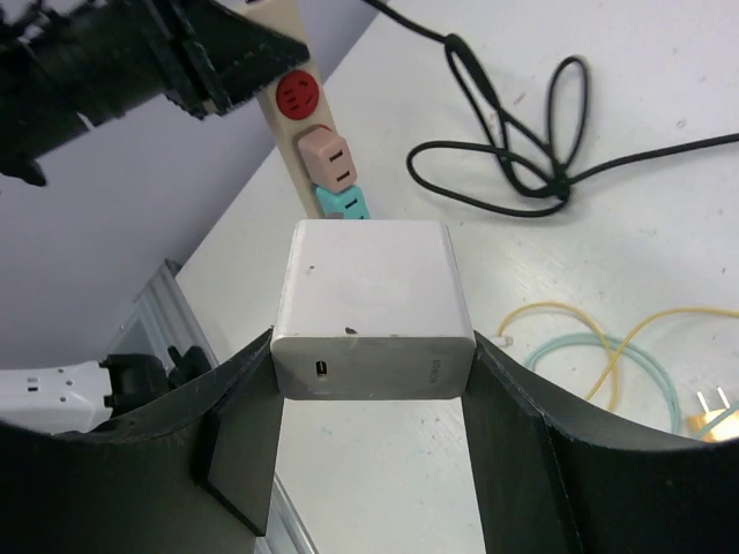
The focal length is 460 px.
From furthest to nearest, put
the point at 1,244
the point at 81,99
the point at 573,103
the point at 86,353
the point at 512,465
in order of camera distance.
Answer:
the point at 86,353 > the point at 1,244 > the point at 573,103 > the point at 81,99 > the point at 512,465

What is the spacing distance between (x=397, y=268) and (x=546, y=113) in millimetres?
414

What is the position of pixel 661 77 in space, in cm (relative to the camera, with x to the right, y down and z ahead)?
(26.6, -19.5, 42.3)

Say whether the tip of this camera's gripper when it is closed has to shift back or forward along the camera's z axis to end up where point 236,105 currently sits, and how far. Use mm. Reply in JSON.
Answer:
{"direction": "forward", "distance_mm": 156}

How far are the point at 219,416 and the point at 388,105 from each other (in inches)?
23.01

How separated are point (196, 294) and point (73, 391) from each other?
0.898 ft

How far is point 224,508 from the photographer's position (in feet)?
0.280

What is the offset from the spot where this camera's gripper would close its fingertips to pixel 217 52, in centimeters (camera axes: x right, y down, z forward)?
(-10.2, -16.7, 14.0)

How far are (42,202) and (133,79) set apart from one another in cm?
44.6

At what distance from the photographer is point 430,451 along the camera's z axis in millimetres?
431

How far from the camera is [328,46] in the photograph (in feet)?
2.281

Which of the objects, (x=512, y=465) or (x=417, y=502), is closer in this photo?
(x=512, y=465)

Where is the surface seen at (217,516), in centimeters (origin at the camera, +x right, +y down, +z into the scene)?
(-2.9, 4.2, 8.2)

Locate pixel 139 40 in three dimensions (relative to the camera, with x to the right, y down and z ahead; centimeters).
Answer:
(-14.0, -14.2, 26.2)

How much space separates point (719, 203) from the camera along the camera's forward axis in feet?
1.203

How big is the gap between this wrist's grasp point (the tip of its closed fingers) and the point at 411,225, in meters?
0.040

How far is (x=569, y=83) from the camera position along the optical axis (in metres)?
0.472

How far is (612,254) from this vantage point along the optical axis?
1.308ft

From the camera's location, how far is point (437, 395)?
0.130 metres

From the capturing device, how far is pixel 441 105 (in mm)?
555

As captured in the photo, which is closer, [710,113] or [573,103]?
[710,113]

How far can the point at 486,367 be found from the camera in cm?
10.9

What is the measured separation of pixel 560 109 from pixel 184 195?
21.65 inches

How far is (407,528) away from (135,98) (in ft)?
1.346

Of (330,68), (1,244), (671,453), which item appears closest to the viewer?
(671,453)

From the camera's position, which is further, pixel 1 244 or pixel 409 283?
pixel 1 244

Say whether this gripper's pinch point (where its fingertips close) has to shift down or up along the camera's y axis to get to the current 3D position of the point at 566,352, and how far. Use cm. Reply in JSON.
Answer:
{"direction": "down", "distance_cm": 4.2}
